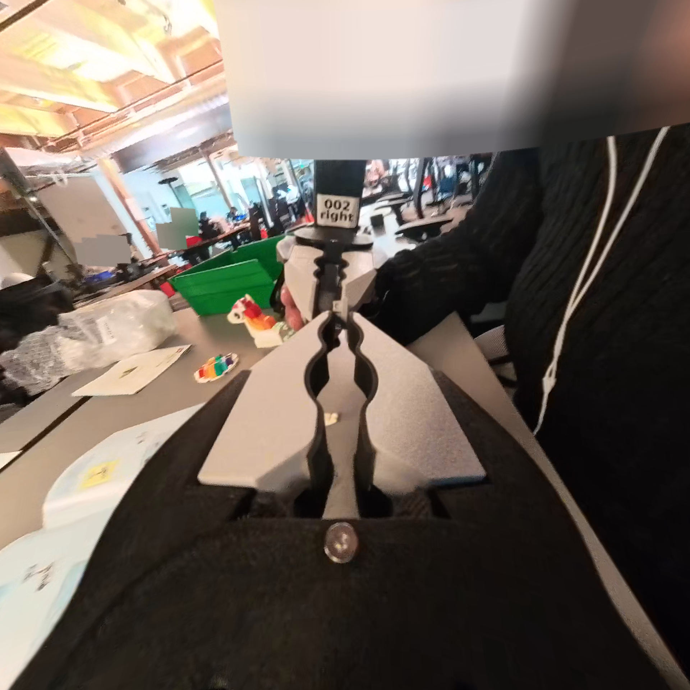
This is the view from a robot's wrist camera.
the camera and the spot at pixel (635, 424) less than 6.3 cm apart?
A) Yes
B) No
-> B
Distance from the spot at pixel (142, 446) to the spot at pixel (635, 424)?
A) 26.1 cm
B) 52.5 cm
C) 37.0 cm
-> C
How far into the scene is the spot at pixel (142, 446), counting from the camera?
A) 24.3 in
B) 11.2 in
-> B
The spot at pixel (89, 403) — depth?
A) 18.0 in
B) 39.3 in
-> A
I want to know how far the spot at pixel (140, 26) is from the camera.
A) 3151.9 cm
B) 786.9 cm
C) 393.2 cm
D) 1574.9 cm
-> C
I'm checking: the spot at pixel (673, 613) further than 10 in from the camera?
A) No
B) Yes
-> A
